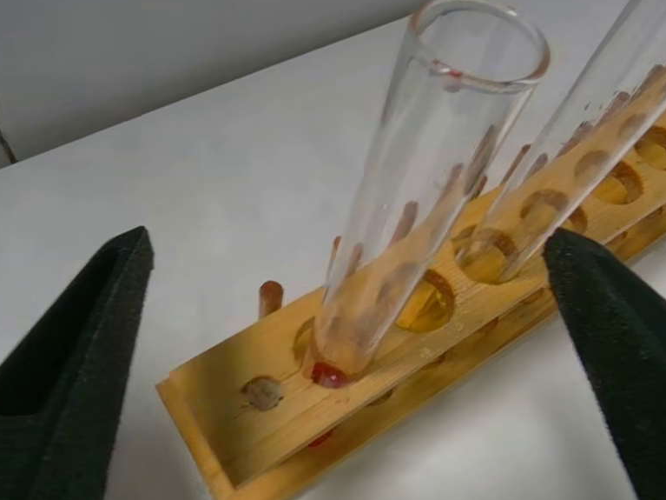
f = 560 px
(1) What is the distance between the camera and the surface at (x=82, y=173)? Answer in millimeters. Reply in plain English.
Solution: Roughly 299 mm.
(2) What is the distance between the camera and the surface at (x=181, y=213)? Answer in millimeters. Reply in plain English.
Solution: Roughly 290 mm.
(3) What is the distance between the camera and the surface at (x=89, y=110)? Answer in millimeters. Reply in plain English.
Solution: Roughly 313 mm.
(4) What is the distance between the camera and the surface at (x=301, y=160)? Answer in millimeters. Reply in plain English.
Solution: Roughly 318 mm.
